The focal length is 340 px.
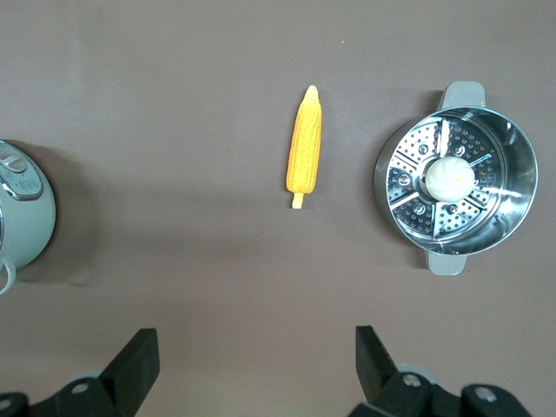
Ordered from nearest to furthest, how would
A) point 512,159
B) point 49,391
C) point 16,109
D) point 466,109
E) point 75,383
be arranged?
point 75,383, point 466,109, point 512,159, point 16,109, point 49,391

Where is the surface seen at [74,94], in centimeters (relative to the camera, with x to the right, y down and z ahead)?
(-36.4, -20.4, 58.9)

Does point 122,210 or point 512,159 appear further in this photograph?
point 122,210

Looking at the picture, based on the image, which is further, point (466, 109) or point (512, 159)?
point (512, 159)

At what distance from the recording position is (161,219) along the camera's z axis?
0.622 metres

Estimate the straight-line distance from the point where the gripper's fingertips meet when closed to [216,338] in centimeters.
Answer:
54.2

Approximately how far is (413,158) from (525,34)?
269 millimetres

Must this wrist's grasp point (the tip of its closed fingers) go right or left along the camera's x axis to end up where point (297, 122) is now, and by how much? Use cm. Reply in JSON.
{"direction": "right", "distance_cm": 4.0}

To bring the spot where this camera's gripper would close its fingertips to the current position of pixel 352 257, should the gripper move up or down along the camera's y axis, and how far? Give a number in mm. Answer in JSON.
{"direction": "down", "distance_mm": 29}

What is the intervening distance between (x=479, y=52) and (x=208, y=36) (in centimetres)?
46.2

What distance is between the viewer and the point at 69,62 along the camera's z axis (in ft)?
1.902

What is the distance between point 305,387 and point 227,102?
571 millimetres

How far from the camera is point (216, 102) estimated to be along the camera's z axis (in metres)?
0.586

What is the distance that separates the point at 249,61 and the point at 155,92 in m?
0.173

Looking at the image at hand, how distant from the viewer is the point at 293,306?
64.4 centimetres

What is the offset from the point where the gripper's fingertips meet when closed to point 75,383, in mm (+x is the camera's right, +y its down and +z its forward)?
(-54, -5, -59)

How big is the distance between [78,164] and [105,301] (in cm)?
26.5

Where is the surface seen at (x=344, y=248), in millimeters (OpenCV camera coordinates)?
(119, 71, 623)

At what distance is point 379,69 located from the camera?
57.1 centimetres

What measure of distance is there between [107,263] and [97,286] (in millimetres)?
51

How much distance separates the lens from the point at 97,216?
623 mm

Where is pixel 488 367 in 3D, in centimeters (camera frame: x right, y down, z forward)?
(41.1, 31.2, 65.6)

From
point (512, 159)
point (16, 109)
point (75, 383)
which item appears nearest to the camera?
point (75, 383)

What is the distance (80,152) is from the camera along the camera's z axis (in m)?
0.605

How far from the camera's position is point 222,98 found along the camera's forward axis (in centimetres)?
58.5

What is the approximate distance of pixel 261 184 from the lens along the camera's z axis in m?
0.608

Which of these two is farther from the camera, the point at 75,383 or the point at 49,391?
the point at 49,391
